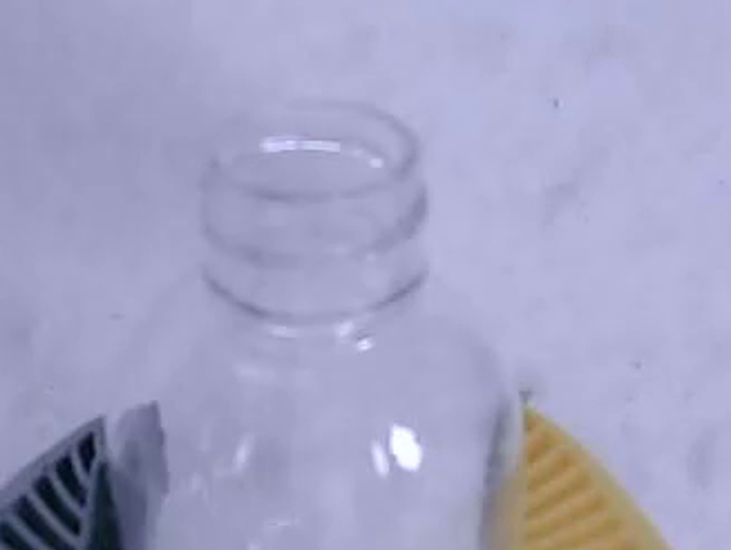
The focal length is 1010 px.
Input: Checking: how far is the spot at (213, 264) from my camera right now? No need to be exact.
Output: The camera is 152 millimetres from the spot at (213, 264).
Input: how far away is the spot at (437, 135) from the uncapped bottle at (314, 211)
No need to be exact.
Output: About 26 millimetres.
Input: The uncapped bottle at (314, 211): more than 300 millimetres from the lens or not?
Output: Nope
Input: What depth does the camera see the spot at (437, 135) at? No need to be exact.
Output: The depth is 163 millimetres.
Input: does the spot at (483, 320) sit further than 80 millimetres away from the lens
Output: Yep
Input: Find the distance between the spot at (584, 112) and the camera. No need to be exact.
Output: About 166 millimetres.
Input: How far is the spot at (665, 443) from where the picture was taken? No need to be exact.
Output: Its depth is about 173 millimetres.
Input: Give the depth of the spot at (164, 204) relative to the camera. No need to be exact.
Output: The camera is 159 millimetres from the spot at (164, 204).
